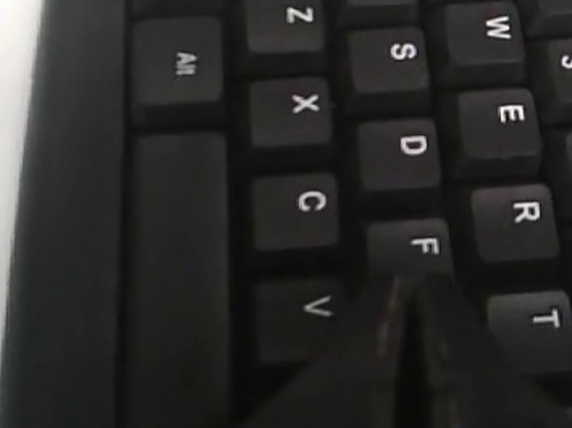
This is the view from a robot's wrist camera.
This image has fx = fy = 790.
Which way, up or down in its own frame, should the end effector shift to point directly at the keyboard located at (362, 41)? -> It's up in the gripper's frame.
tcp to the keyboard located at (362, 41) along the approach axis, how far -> That'd be 4.6 centimetres.
